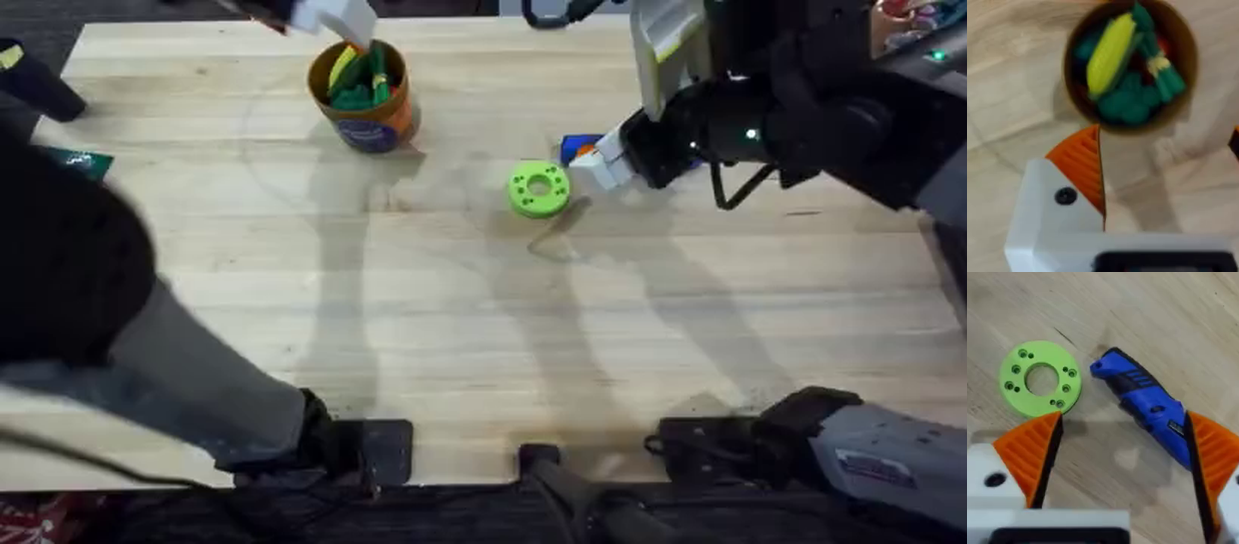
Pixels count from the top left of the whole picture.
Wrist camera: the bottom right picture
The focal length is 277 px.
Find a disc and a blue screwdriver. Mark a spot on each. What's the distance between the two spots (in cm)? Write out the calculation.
Disc: at (1040, 378), depth ≈ 31.8 cm
Blue screwdriver: at (1145, 408), depth ≈ 30.4 cm
Gap in the image plane ≈ 12.4 cm
Depth gap = 31.8 − 30.4 = 1.4 cm
Distance = √(gap in the image plane² + depth gap²) = √(12.4² + 1.4²) = 12.5 cm
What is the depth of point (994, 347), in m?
0.310
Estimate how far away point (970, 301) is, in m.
0.306
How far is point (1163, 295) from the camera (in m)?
0.363
